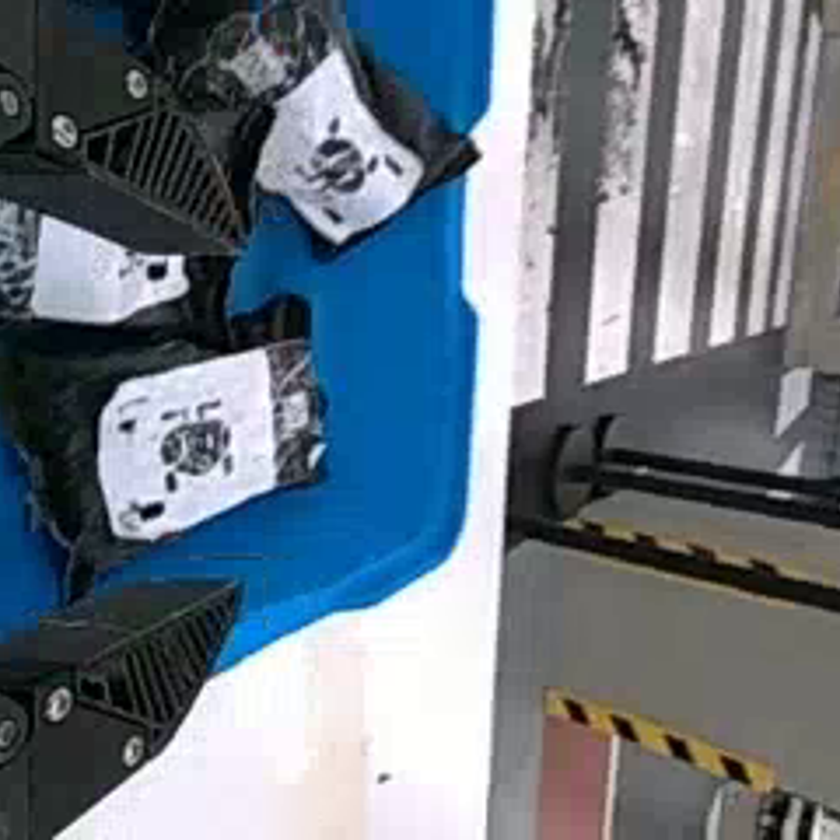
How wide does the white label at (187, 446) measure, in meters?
About 0.064 m.
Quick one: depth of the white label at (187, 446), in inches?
Maybe 10.1 in.
